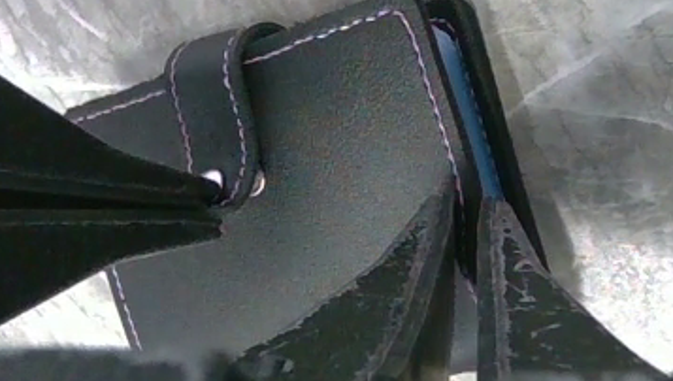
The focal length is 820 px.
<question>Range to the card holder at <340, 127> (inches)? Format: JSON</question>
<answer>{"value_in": 6.3}</answer>
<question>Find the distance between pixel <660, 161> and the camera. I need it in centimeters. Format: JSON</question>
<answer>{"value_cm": 13.9}</answer>
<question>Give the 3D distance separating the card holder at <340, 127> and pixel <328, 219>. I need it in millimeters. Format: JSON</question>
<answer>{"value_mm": 20}</answer>
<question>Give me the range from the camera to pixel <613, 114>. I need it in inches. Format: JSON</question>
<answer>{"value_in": 5.6}</answer>
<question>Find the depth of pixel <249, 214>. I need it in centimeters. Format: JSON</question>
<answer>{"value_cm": 18.1}</answer>
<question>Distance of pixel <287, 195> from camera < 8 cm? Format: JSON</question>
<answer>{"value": false}</answer>
